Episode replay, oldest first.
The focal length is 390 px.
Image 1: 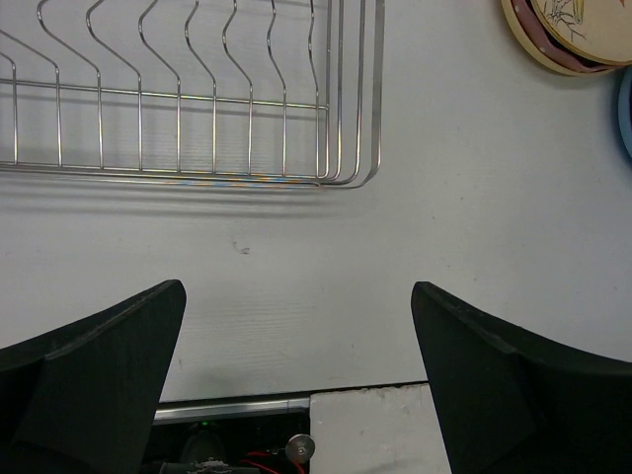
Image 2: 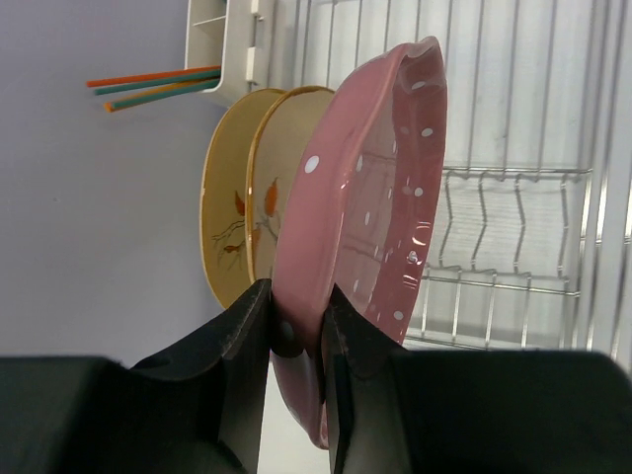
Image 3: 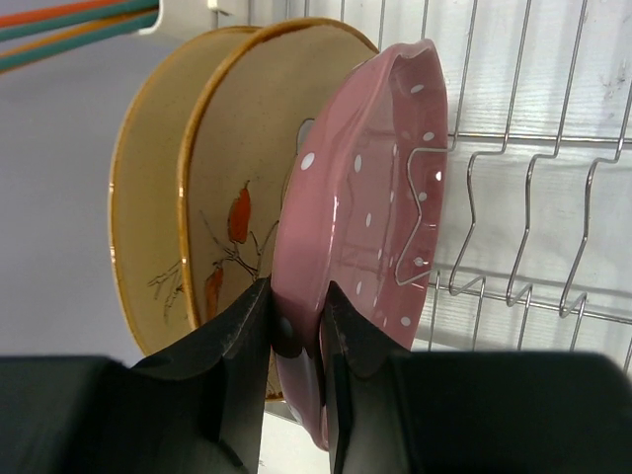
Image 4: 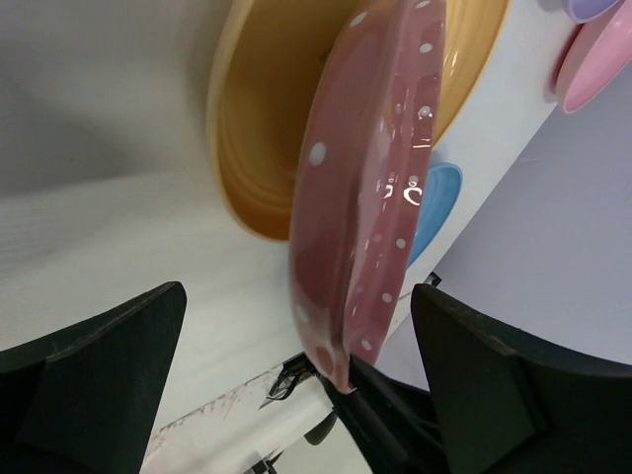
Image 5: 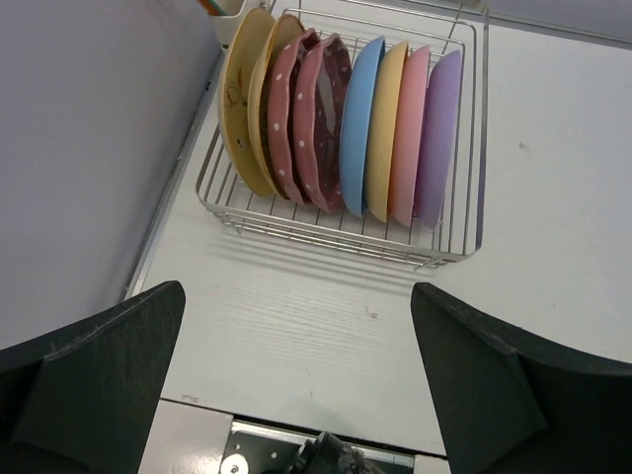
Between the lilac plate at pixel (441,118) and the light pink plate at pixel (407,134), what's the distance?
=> 3.3cm
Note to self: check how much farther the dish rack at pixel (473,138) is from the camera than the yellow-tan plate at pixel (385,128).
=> 23.1cm
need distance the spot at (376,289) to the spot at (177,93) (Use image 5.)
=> 38.2cm
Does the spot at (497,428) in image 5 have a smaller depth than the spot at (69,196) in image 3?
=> yep
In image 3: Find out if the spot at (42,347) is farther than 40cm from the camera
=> nope
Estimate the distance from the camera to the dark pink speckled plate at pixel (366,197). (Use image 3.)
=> 20.2cm
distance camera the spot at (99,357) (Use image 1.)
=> 9.0cm
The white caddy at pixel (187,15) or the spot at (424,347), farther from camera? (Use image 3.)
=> the spot at (424,347)
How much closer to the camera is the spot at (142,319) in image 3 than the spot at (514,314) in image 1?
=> 25.6cm
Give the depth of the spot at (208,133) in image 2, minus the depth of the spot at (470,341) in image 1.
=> 35.9cm
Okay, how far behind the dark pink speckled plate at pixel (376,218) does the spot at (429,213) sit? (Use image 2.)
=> 4.2cm
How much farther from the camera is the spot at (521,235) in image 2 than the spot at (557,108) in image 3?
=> 12.1cm
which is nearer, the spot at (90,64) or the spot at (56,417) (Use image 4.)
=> the spot at (56,417)
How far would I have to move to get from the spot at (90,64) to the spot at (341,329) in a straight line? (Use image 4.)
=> 12.0cm
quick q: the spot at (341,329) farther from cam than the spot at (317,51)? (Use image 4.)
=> nope
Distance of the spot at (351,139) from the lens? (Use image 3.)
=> 12.6cm
